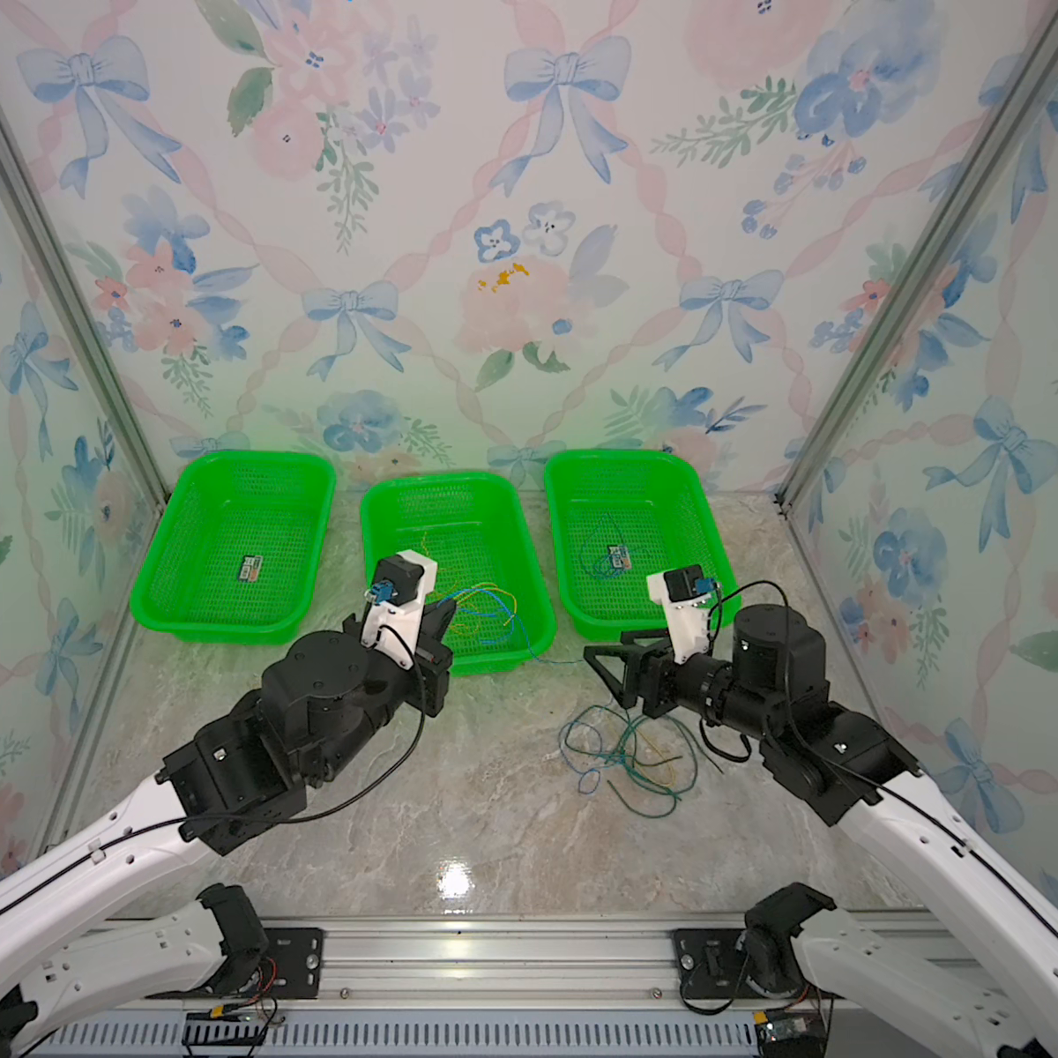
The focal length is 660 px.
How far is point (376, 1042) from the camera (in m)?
0.715
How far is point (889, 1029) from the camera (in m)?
0.562
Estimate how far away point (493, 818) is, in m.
0.865
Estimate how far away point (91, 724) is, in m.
0.984
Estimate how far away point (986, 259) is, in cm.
83.1
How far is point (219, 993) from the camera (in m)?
0.663
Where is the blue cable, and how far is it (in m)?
(595, 548), 1.155 m
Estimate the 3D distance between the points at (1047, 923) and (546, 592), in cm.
62.8
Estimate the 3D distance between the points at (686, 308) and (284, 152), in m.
0.601
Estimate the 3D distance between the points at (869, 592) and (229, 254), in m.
1.100
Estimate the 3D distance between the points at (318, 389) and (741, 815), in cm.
89.1
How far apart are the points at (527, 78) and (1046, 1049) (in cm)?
98.4
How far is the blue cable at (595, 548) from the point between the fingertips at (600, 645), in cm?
44.4
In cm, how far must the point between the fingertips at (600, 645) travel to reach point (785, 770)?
23.6
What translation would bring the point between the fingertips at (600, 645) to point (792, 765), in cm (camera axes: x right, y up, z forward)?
10.3, -7.1, -20.6
